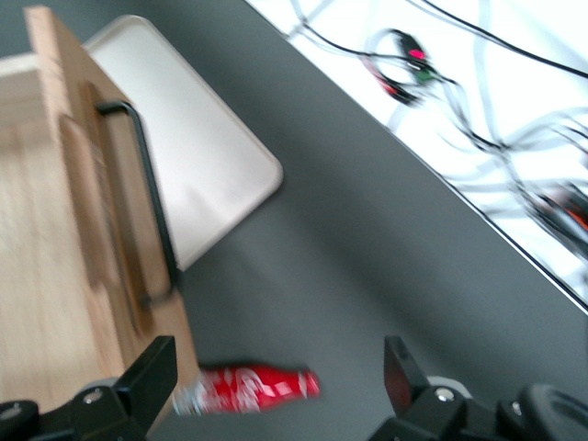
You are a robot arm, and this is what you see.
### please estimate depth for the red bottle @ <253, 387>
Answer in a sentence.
The camera is separated from the red bottle @ <253, 387> by 47.0cm.

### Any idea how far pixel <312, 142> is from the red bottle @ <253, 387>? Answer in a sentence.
The direct distance between pixel <312, 142> and the red bottle @ <253, 387> works out to 36.5cm.

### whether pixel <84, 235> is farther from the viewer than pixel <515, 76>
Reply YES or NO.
NO

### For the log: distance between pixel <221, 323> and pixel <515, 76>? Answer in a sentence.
Measured point to point, pixel <221, 323> and pixel <515, 76> are 60.7cm apart.

